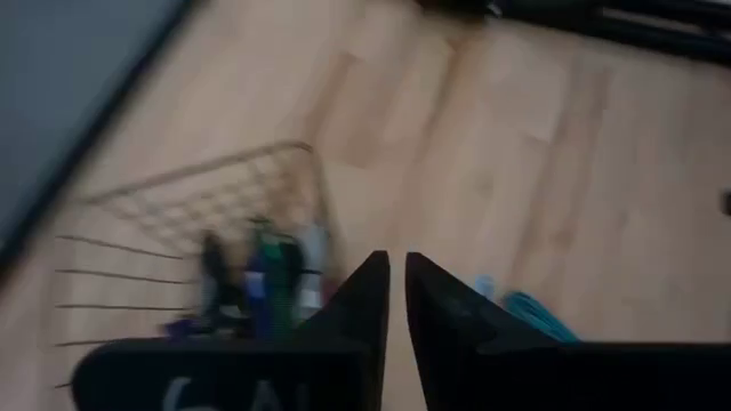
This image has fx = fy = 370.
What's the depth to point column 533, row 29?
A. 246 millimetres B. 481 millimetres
B
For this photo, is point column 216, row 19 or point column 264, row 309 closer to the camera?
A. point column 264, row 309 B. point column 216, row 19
A
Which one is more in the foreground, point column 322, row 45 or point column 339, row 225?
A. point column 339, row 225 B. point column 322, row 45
A
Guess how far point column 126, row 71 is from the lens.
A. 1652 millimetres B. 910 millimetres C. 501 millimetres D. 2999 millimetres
C
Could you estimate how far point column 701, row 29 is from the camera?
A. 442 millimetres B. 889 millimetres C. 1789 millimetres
A
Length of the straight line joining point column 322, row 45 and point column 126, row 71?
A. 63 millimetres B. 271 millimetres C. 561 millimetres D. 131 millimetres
B
